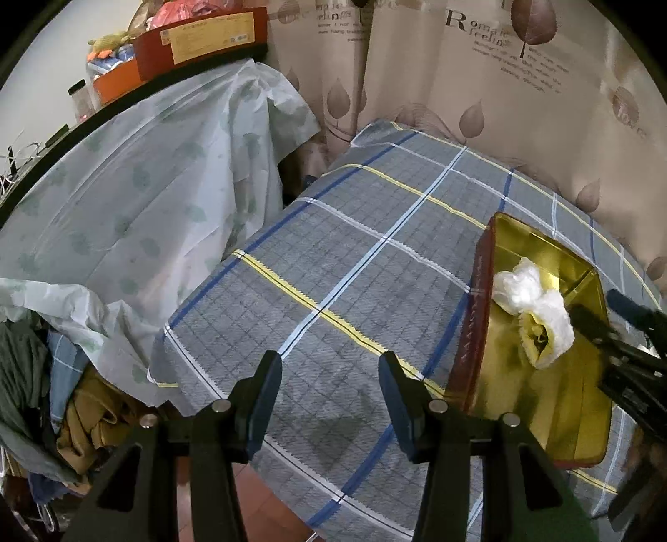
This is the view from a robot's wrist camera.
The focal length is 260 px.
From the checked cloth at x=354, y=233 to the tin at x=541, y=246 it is 0.231 meters.
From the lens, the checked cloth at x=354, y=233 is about 0.272 meters away.
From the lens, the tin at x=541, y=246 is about 0.225 meters away.
